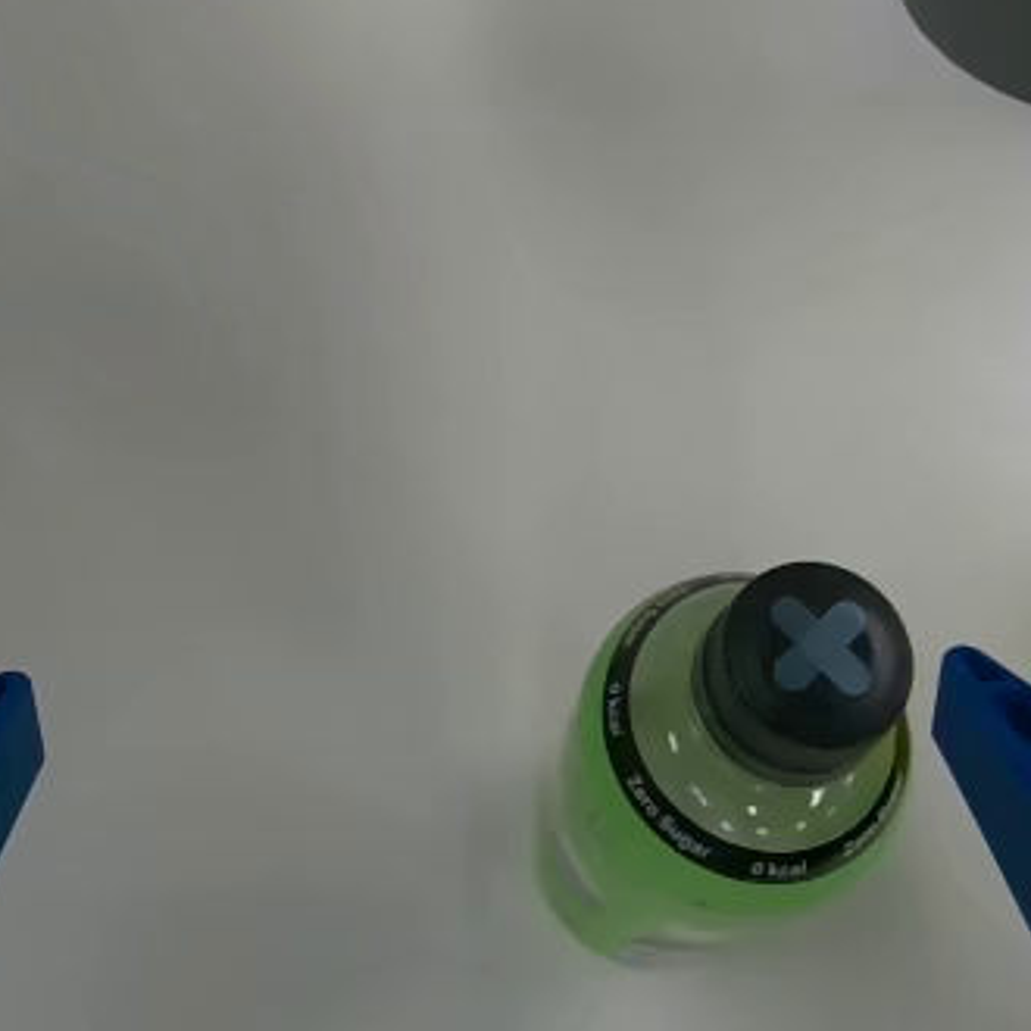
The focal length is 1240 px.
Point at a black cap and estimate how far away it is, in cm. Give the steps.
Location: (804, 667)
Edges: (726, 748), (881, 593)
Size in the image = √((881 − 726)² + (748 − 593)²) = 219 px
True size ≈ 3.4 cm
Distance from the camera = focal length × true size / size in the image = 1240 × 3.4 / 219 = 19.3 cm
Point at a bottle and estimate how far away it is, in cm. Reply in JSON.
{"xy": [710, 757], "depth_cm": 20.5}
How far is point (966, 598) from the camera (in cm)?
40.7
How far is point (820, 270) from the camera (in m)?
0.472
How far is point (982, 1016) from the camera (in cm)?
34.4
